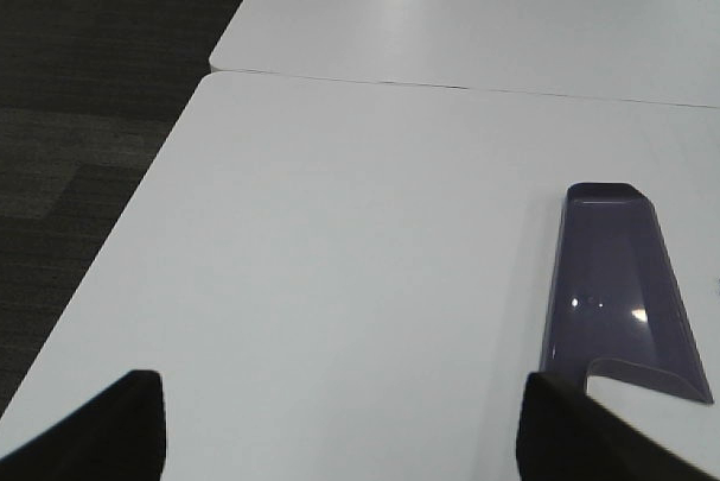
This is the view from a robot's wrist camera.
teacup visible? No
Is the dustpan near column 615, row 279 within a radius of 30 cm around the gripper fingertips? No
